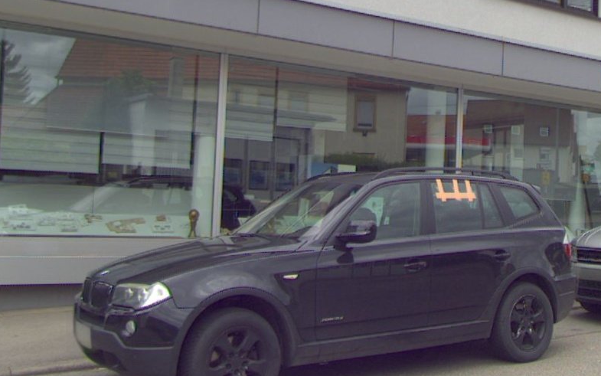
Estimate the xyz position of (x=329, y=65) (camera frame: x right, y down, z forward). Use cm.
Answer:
(44, -173, 1099)

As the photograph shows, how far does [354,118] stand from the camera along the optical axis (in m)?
20.1

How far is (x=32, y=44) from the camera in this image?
9.35 m

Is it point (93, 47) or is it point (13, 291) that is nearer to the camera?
point (13, 291)

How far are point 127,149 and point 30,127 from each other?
1194 millimetres

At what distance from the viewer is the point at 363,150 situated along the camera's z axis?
2013cm

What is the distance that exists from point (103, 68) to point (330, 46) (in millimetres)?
2891

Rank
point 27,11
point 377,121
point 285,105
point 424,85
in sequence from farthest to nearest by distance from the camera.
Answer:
point 377,121
point 424,85
point 285,105
point 27,11

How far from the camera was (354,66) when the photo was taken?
10856mm

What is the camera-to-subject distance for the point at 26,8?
872 centimetres

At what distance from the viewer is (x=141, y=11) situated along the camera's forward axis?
856 centimetres

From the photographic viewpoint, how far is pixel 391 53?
33.4ft

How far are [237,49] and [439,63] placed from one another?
290 centimetres

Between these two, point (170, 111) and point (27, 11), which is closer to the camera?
point (27, 11)

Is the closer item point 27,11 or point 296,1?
point 27,11

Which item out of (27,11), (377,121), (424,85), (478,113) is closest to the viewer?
(27,11)

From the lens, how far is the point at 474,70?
1104cm

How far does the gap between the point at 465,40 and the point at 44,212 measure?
20.0ft

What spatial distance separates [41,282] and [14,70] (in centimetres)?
247

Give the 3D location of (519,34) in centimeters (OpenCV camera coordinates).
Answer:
(391, -263, 1307)

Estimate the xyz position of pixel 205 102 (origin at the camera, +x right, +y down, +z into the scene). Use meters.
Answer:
(-1.28, -1.12, 10.46)

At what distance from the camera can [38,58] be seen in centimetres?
940

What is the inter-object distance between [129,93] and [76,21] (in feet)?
3.91
